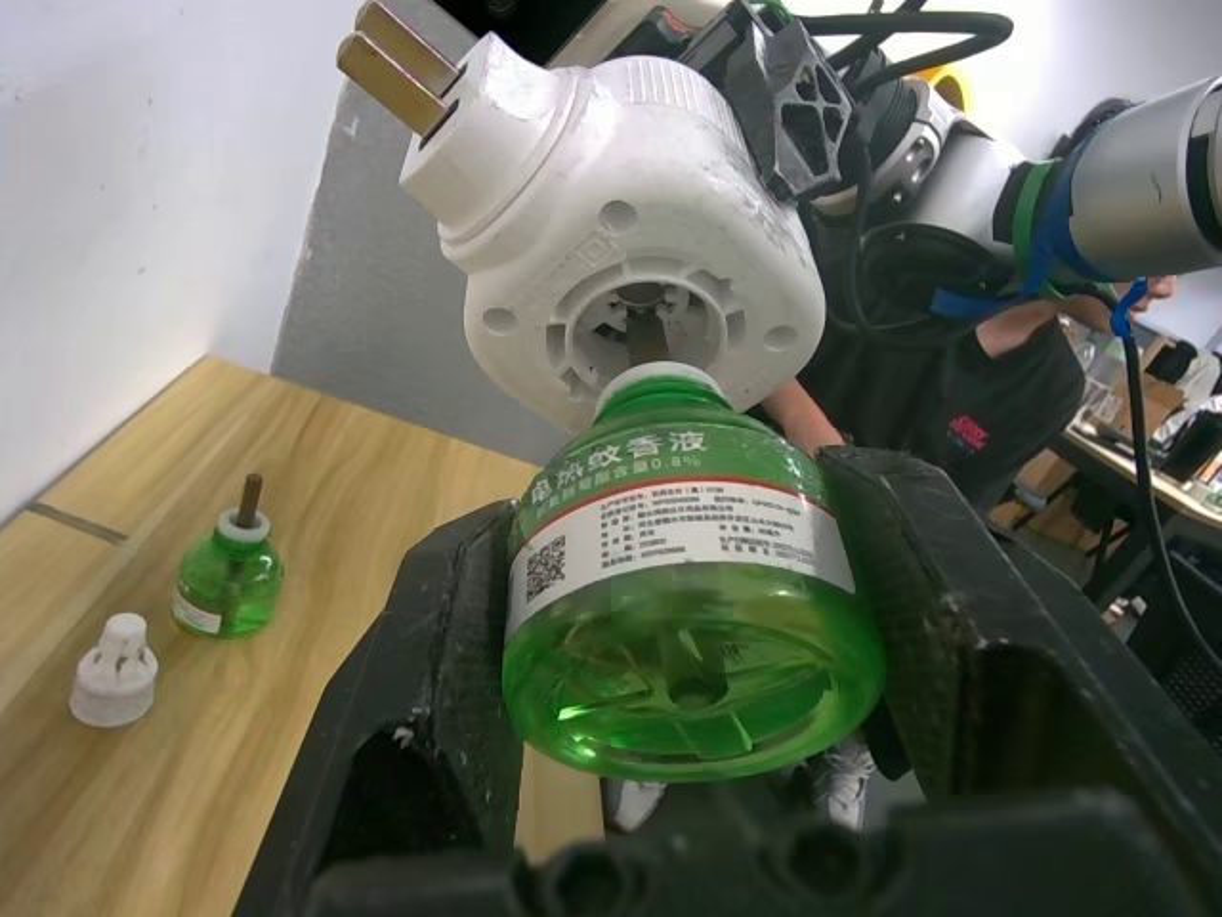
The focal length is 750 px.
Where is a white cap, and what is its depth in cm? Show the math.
Pixel: (117, 673)
Edge pixels: (107, 729), (124, 613)
Span in the image = sqrt((124 - 107)^2 + (729 - 613)^2) = 117 px
Physical span ≈ 4.2 cm
Distance = focal length * physical span / span in the image = 750 * 4.2 / 117 = 26.9 cm
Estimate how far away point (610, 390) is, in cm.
11.0
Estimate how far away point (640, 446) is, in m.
0.084
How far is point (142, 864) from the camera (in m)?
0.229
